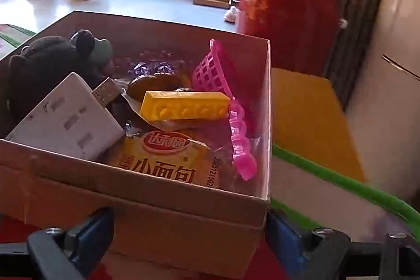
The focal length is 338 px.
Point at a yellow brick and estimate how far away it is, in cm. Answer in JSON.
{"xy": [185, 105], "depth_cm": 22.1}
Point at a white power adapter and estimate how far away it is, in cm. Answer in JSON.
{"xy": [69, 123], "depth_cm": 19.6}
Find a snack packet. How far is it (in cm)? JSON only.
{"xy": [162, 163], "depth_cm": 19.6}
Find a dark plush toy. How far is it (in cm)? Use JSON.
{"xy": [40, 72], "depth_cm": 22.3}
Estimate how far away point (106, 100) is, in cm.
21.1
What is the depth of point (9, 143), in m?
0.133
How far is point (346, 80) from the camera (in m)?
0.903
